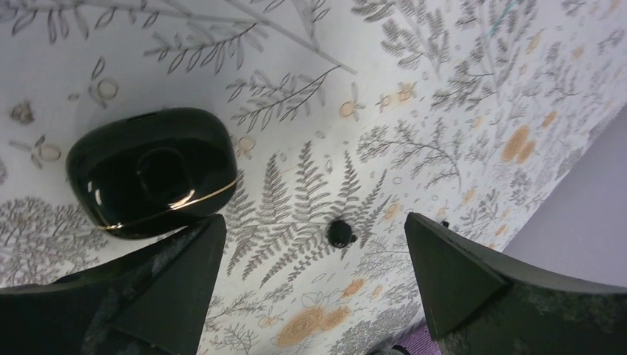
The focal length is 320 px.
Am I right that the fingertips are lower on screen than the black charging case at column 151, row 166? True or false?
True.
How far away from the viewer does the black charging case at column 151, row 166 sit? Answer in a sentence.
By my estimate, the black charging case at column 151, row 166 is 10.2 cm from the camera.
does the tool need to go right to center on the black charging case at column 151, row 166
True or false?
False
